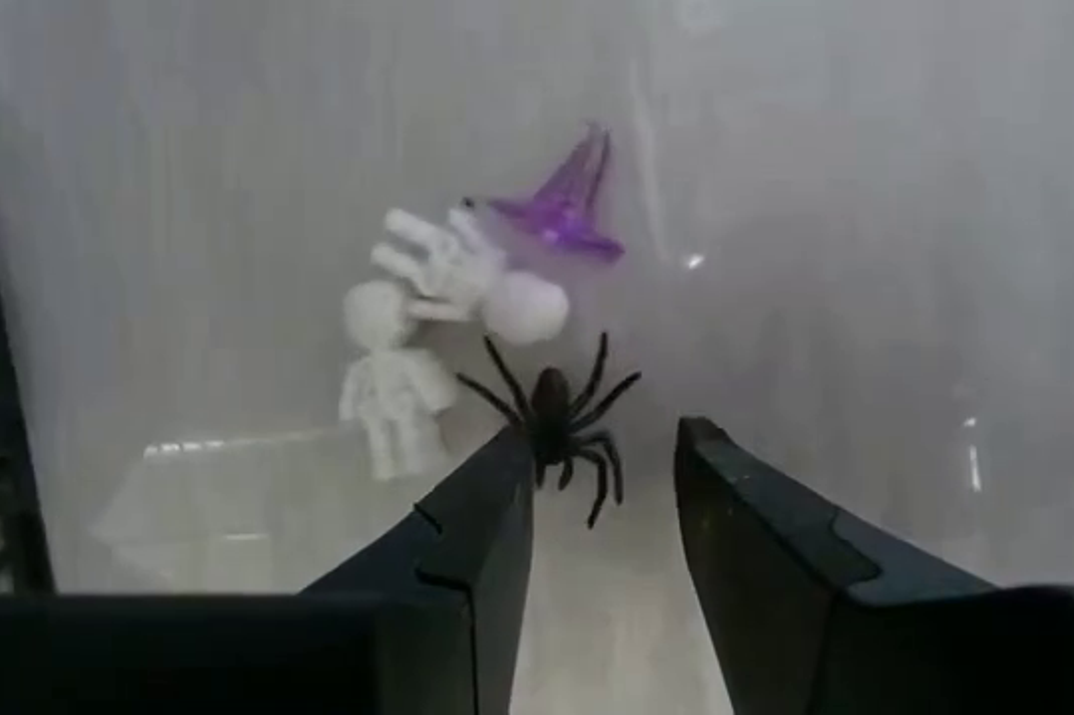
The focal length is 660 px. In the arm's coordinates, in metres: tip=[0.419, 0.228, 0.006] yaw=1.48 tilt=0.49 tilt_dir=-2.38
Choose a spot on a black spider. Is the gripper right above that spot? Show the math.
Black spider: at (558, 421)
Going straight down, the gripper lands at: (623, 466)
Gap right in the picture ≈ -0.011 m
Gap up in the picture ≈ 0.008 m
Picture right, in the arm's axes = (cos(yaw), sin(yaw)) = (cos(1.48), sin(1.48)) = (0.091, 0.996)
Picture up, in the arm's axes = (-sin(yaw), cos(yaw)) = (-0.996, 0.091)
Move = gap right × picture right + gap up × picture up = -0.011 × (0.091, 0.996) + 0.008 × (-0.996, 0.091) = (-0.009, -0.010) m
Goal = tip + move = (0.419, 0.228) + (-0.009, -0.010) = (0.410, 0.218) m
Distance to move = √((-0.009)² + (-0.010)²) = 0.013 m
Lined up (within 0.02 m)? 0.013 < 0.02, so yes
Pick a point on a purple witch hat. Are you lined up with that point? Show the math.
Purple witch hat: at (562, 204)
Going straight down, the gripper lands at: (623, 466)
Gap right in the picture ≈ -0.010 m
Gap up in the picture ≈ 0.044 m
Picture right, in the arm's axes = (cos(yaw), sin(yaw)) = (cos(1.48), sin(1.48)) = (0.091, 0.996)
Picture up, in the arm's axes = (-sin(yaw), cos(yaw)) = (-0.996, 0.091)
Move = gap right × picture right + gap up × picture up = -0.010 × (0.091, 0.996) + 0.044 × (-0.996, 0.091) = (-0.045, -0.006) m
Goal = tip + move = (0.419, 0.228) + (-0.045, -0.006) = (0.374, 0.222) m
Distance to move = √((-0.045)² + (-0.006)²) = 0.045 m
Lined up (within 0.02 m)? 0.045 ≥ 0.02, so no
